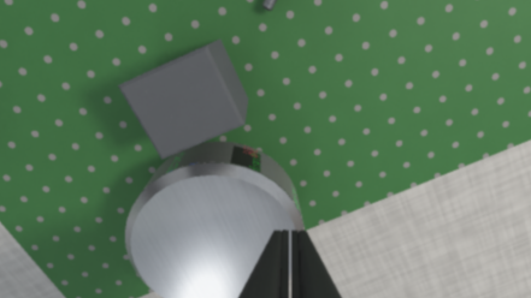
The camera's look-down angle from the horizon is 68 deg.
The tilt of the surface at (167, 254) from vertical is 90 deg.
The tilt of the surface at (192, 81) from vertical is 90 deg.
